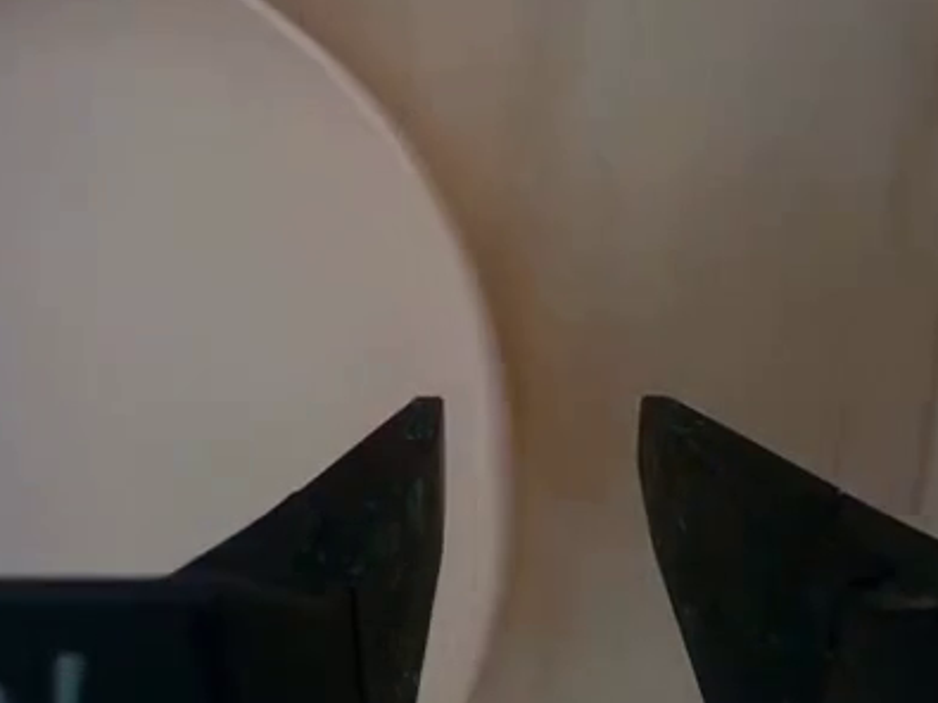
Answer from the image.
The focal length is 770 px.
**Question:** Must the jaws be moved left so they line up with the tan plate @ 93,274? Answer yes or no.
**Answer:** Yes

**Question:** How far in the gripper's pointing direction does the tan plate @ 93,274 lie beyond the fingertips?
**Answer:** Counting only the direction the gripper points, the tan plate @ 93,274 is ahead of the jaw tips by 2.0 inches.

